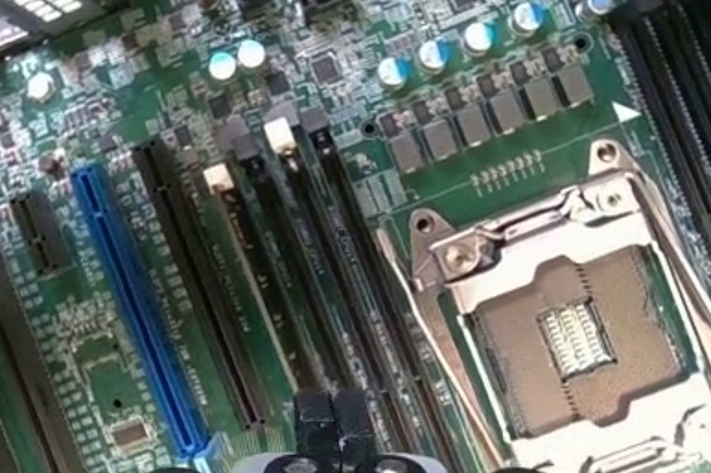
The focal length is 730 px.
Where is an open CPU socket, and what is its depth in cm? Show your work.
Location: (577, 330)
Edges: (475, 379), (703, 289)
Size in pixels = √((703 − 475)² + (379 − 289)²) = 245 px
Physical size ≈ 7.1 cm
Distance from the camera = focal length × physical size ÷ size in pixels = 730 × 7.1 ÷ 245 = 21.2 cm
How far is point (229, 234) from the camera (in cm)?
21.9
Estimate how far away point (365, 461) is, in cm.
11.9
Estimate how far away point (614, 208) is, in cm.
20.3
